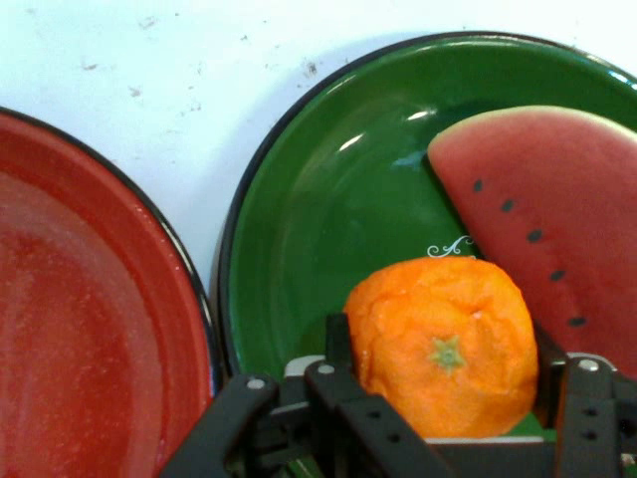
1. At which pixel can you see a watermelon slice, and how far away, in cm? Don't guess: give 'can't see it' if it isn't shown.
(547, 213), 24.4 cm
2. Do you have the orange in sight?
Yes
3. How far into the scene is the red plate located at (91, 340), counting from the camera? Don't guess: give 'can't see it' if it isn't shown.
24.5 cm
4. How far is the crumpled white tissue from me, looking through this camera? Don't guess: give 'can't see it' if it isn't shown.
can't see it
